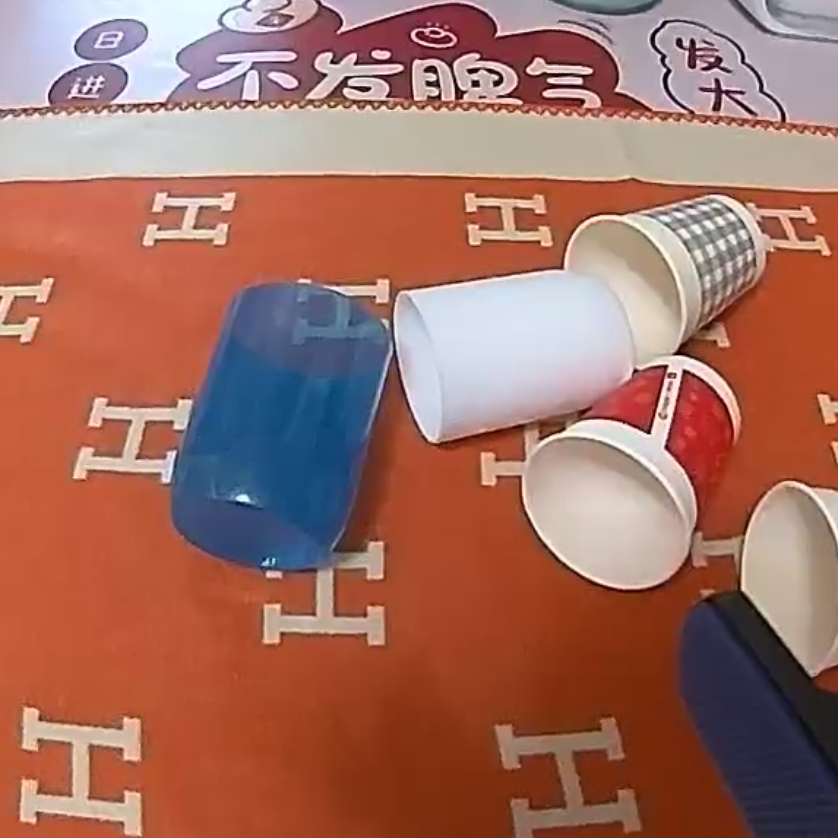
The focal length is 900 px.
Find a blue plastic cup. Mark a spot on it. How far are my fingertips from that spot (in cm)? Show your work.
Where the fingertips would meet: at (323, 564), depth ≈ 13.1 cm
Blue plastic cup: at (284, 429), depth ≈ 33.9 cm
Ahead = object depth − fingertip depth = 33.9 − 13.1 = 20.8 cm
Right of the fingertips ≈ -1.5 cm
Down from the fingertips ≈ 0.3 cm
Distance = √(ahead² + right² + down²) = √(20.8² + (-1.5)² + 0.3²) = 20.9 cm
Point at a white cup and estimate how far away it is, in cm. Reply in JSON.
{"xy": [518, 356], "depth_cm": 36.6}
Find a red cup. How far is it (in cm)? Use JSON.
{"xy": [635, 465], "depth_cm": 31.3}
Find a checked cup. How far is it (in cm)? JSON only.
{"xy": [672, 268], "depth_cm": 37.3}
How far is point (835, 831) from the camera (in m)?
0.069
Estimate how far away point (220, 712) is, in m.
0.313
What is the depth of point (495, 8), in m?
0.677
